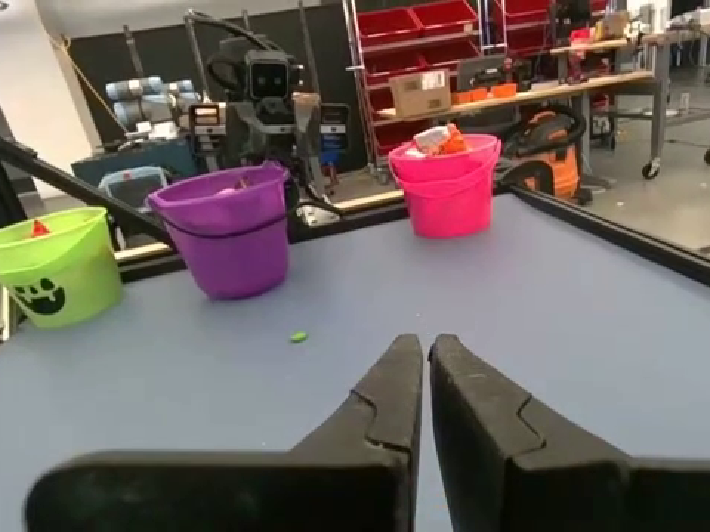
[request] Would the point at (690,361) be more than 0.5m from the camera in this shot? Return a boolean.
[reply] false
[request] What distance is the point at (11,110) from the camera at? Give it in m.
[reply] 3.399m
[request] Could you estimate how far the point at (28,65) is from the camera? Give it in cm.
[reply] 336.7cm
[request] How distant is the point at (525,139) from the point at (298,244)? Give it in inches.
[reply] 104.0in
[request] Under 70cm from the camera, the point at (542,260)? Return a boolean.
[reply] true
